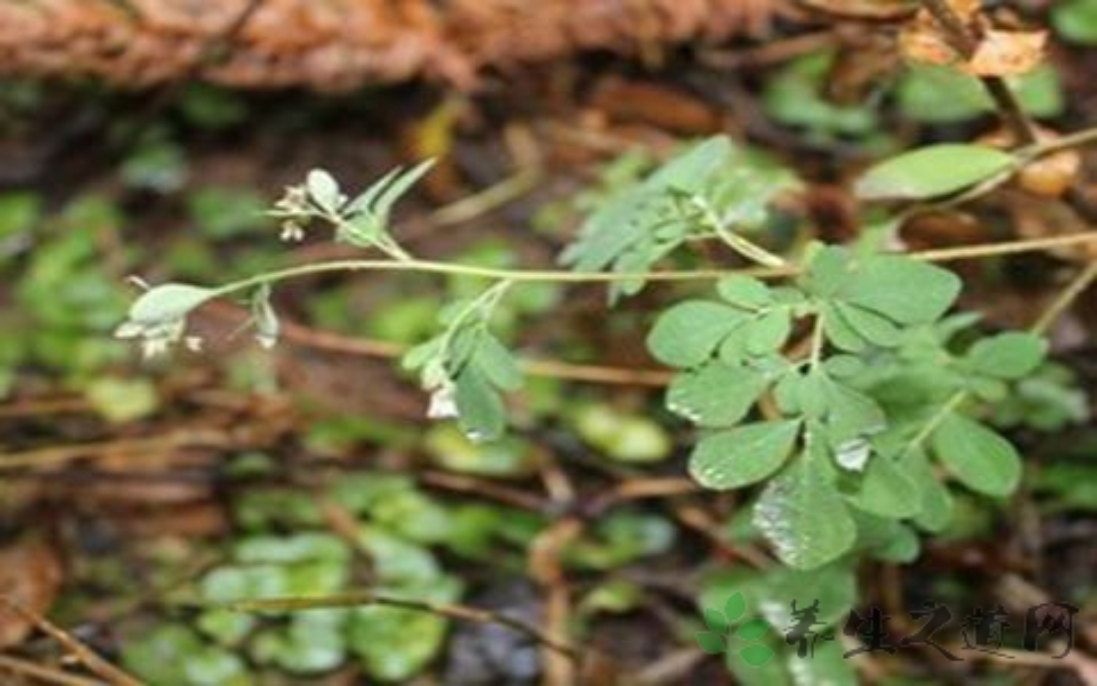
### In the real world, how long is the twig near (403,607)?
55 mm

### Compute the depth of the small white flower near (156,334) in camera coordinates.
304 mm

### Please tell me how long the small white flower near (156,334) is.
11 mm

### distance from camera to the clover-like leaf near (901,289)?
312 mm

### depth of the twig near (403,607)
355 mm

